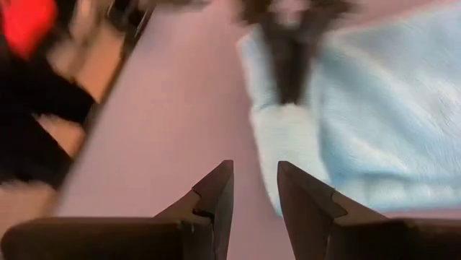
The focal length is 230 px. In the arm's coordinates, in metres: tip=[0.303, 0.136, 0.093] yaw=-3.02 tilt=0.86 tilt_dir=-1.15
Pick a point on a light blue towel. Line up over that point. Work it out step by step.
Light blue towel: at (370, 136)
Going straight down, the gripper lands at: (282, 202)
Offset right in the image ≈ 0.075 m
Offset up in the image ≈ 0.048 m
Image right, in the arm's axes = (cos(yaw), sin(yaw)) = (cos(-3.02), sin(-3.02)) = (-0.993, -0.121)
Image up, in the arm's axes = (-sin(yaw), cos(yaw)) = (0.121, -0.993)
Move = offset right × image right + offset up × image up = 0.075 × (-0.993, -0.121) + 0.048 × (0.121, -0.993) = (-0.069, -0.057) m
Target = tip + move = (0.303, 0.136) + (-0.069, -0.057) = (0.234, 0.079) m
Distance to move = √((-0.069)² + (-0.057)²) = 0.089 m
Lined up before moving (within 0.02 m)? 0.089 ≥ 0.02, so no
